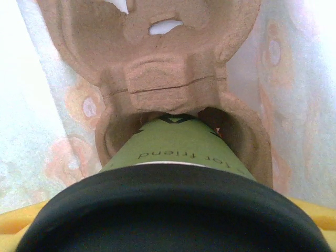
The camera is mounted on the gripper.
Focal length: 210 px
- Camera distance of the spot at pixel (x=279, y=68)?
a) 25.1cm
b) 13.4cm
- b
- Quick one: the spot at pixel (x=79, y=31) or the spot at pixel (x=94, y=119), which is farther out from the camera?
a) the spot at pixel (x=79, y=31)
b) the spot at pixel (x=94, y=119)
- b
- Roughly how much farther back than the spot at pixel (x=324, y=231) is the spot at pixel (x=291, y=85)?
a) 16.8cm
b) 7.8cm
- b
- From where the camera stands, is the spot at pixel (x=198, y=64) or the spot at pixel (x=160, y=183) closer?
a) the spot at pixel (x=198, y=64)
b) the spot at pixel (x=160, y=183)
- b
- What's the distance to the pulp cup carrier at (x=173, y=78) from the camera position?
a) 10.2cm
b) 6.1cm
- a
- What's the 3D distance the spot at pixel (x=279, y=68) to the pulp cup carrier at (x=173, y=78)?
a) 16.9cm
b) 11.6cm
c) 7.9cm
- c
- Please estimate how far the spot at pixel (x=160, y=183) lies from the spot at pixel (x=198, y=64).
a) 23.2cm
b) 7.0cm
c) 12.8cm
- b
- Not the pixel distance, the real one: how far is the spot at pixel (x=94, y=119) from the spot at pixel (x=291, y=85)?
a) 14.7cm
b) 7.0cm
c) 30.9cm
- a
